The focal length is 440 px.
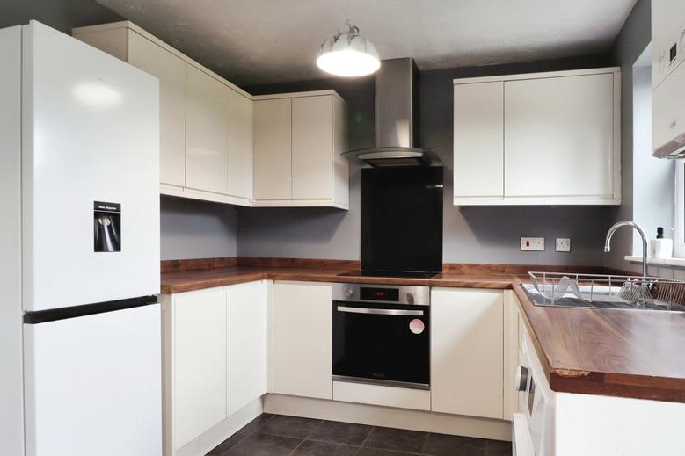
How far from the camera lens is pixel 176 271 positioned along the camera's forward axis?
294 centimetres

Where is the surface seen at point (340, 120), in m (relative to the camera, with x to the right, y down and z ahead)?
(0.00, -0.76, 3.19)

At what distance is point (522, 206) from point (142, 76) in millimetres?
2324

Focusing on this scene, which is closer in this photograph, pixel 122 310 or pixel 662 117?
pixel 662 117

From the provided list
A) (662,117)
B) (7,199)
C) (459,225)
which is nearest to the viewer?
(662,117)

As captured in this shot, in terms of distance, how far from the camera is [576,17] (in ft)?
7.62

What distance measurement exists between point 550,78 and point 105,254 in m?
2.49

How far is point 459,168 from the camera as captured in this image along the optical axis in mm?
2755

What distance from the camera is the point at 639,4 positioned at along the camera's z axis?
6.82ft

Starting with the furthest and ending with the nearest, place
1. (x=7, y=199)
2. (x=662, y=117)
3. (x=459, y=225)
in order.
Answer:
(x=459, y=225) → (x=7, y=199) → (x=662, y=117)

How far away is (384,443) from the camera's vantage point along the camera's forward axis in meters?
2.40

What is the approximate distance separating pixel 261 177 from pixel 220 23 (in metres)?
1.01

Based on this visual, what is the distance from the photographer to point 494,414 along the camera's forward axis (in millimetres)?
2343

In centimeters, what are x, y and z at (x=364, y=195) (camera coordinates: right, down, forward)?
(17, -24, 328)

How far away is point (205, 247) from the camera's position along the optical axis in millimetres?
3267

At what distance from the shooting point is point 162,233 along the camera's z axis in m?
2.84

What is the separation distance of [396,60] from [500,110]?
0.77 m

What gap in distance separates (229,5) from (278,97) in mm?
845

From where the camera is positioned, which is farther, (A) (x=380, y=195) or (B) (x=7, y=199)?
(A) (x=380, y=195)

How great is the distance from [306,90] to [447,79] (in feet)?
3.49

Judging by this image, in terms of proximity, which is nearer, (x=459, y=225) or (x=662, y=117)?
(x=662, y=117)

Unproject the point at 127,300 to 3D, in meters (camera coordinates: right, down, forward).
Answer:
(-0.86, 0.29, 1.85)

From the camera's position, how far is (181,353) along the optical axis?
2098 millimetres
